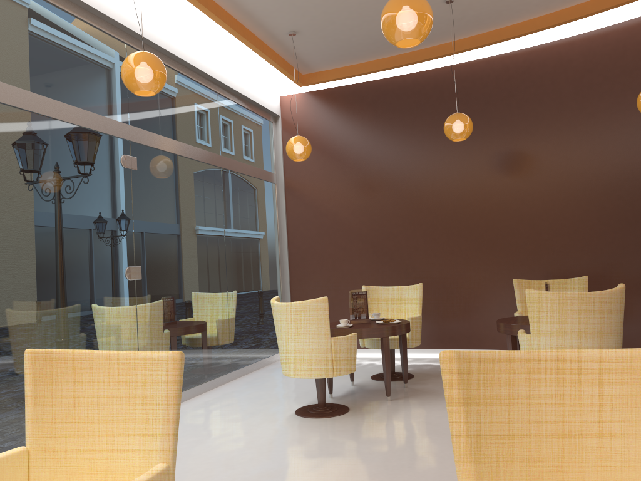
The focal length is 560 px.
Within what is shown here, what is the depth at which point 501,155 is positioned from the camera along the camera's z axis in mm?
6959

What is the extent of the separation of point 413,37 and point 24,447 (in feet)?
8.80

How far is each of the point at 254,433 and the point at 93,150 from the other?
264 centimetres

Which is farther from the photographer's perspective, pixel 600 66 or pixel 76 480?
pixel 600 66

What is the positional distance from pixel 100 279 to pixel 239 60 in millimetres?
3554

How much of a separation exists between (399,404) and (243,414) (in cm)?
139

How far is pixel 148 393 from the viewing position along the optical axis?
2008mm

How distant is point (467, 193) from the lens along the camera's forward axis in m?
7.15

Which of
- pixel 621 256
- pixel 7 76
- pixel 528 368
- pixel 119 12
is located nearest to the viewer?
pixel 528 368

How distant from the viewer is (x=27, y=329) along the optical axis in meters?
3.86

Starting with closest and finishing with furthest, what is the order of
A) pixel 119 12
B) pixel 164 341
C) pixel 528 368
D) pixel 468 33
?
pixel 528 368, pixel 119 12, pixel 164 341, pixel 468 33

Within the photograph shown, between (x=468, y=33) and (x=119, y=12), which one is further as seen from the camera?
(x=468, y=33)

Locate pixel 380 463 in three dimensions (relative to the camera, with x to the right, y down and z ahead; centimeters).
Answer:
(38, 141, 352)

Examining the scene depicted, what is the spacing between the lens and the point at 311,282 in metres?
7.94

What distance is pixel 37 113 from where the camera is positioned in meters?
4.06

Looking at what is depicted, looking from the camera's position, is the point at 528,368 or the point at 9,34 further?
the point at 9,34

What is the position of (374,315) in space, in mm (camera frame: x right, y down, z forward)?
(562, 783, 5764)

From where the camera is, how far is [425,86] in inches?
292

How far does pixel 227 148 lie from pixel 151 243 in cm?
195

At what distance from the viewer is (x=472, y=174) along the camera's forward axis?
7.12 metres

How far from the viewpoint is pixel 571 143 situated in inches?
257

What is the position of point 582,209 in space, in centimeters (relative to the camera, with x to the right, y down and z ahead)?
(305, -36, 646)

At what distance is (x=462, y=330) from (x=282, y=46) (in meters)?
4.23
